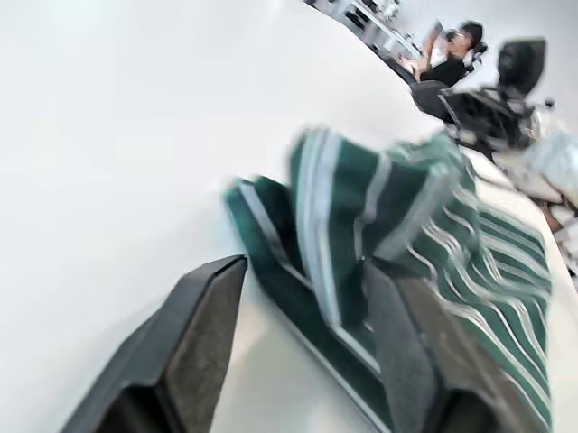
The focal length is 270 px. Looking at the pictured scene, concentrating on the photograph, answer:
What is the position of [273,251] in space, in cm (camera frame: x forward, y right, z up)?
(11.2, -0.9, -0.7)

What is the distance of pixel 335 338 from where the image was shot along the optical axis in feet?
0.34

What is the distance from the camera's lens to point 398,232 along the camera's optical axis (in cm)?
11.1

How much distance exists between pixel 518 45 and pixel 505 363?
0.27m

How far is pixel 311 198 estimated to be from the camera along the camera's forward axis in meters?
0.10

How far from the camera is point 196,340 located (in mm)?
62

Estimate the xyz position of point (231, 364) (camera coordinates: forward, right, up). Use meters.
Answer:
(0.090, -0.021, -0.043)

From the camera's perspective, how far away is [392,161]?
103mm

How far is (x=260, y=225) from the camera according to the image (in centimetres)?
11.5

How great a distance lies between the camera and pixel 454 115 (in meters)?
0.26

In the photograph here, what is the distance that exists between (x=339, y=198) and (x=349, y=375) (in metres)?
0.07

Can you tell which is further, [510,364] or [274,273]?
[510,364]

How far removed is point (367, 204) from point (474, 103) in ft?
0.79

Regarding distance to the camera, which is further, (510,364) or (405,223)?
(510,364)

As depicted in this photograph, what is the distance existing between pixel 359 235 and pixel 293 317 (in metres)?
0.04

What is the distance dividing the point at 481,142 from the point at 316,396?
297 millimetres

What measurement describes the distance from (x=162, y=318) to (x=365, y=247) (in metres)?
0.07

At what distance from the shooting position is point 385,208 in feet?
0.34

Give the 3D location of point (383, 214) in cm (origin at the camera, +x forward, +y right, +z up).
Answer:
(10.5, 3.4, 0.8)

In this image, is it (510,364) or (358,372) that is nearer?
(358,372)

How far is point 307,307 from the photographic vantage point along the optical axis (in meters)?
0.11
